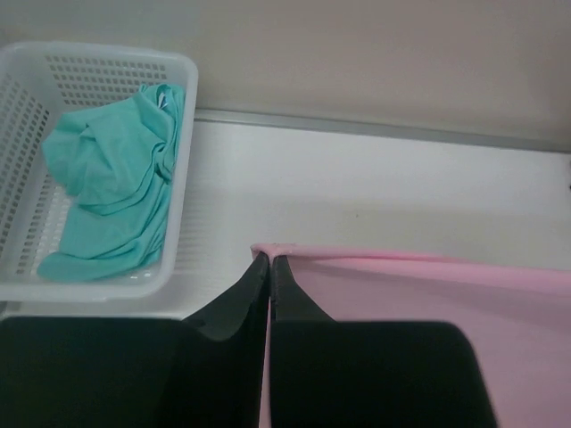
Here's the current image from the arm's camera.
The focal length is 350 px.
Along the viewing direction, how far away is the teal t-shirt at column 107, row 178?
[A] 306 mm
[B] 201 mm
[C] 133 mm
[D] 464 mm
D
Depth-wise, which is further back, pixel column 105, row 191 or pixel column 149, row 292?
[A] pixel column 105, row 191
[B] pixel column 149, row 292
A
Could you estimate how far pixel column 30, row 354 is from the camera?
[A] 32 mm
[B] 105 mm
[C] 58 mm
A
How far off is pixel column 202, row 265 from whoever took this picture?
[A] 833 mm
[B] 478 mm
B
What's the z-distance of pixel column 311, row 33 from the camera?
[A] 139 mm
[B] 471 mm
[C] 255 mm
[D] 75 mm
B
